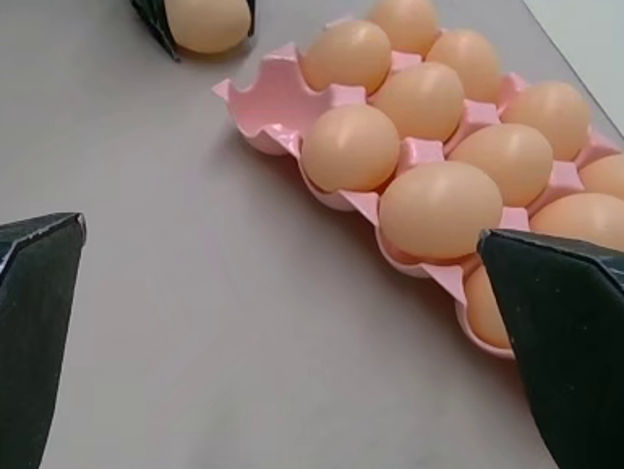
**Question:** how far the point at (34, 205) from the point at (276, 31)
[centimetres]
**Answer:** around 18.3 cm

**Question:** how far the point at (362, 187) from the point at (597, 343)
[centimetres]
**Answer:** around 19.9 cm

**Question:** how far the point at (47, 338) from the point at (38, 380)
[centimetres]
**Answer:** around 0.6 cm

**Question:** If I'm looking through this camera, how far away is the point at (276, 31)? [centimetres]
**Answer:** around 37.6 cm

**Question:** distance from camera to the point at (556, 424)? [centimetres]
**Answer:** around 8.8 cm

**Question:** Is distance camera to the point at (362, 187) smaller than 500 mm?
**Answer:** yes

